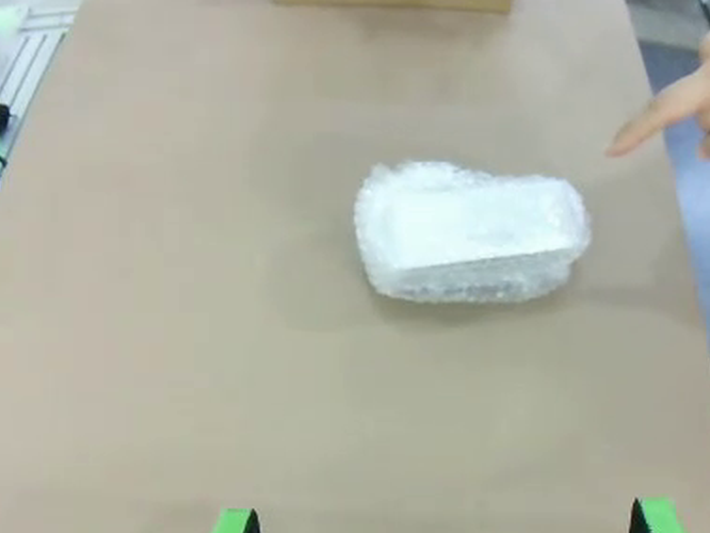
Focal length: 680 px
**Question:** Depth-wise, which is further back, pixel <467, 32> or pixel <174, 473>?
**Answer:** pixel <467, 32>

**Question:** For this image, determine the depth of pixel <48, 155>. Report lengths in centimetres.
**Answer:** about 57.9 cm

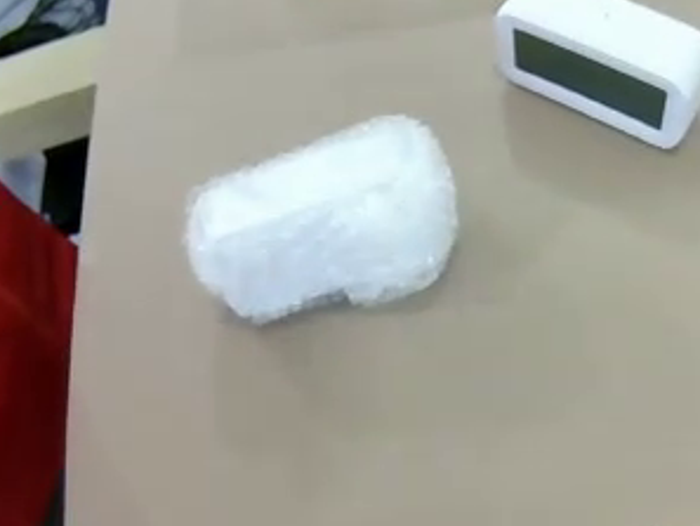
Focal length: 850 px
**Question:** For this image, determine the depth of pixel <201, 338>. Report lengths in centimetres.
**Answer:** about 54.3 cm

